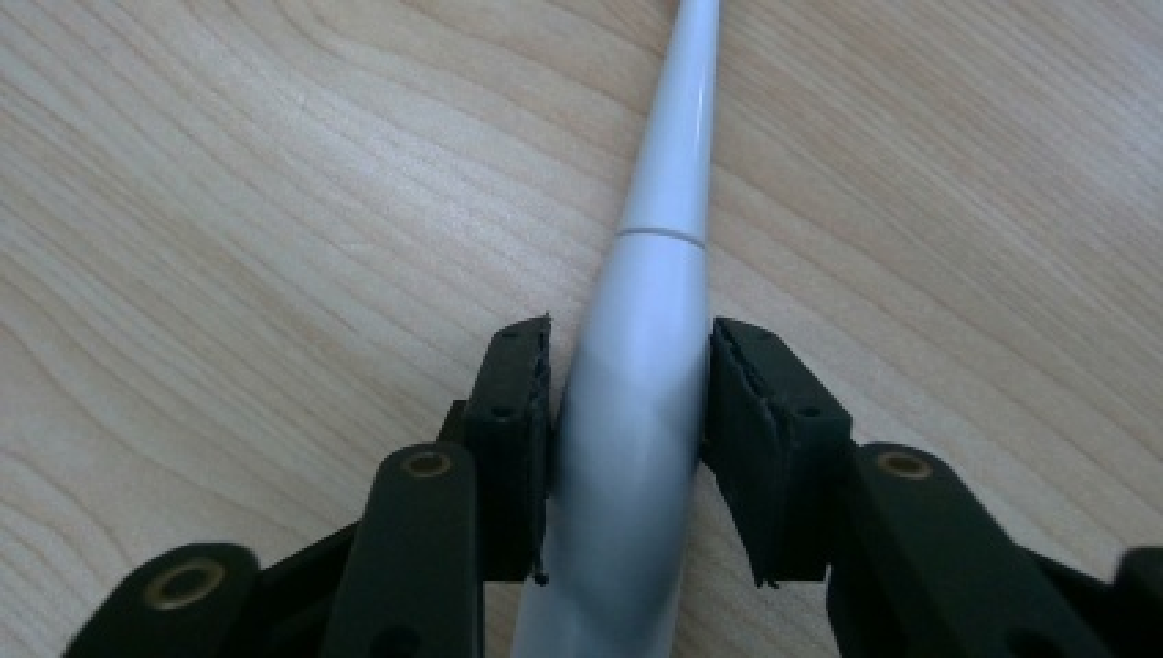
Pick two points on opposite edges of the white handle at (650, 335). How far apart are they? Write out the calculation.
Actual size ≈ 1.8 cm
Endpoints: (584, 323), (706, 345)
Size in the image = sqrt((706 - 584)^2 + (345 - 323)^2) = 124 px
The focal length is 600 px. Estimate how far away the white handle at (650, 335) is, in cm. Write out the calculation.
Depth = focal length * actual size / size in the image = 600 * 1.8 / 124 = 8.7 cm
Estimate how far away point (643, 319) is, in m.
0.085
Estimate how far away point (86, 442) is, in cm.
10.8
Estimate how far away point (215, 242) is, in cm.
11.5
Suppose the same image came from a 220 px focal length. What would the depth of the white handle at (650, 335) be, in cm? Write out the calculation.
Depth = focal length * actual size / size in the image = 220 * 1.8 / 124 = 3.2 cm
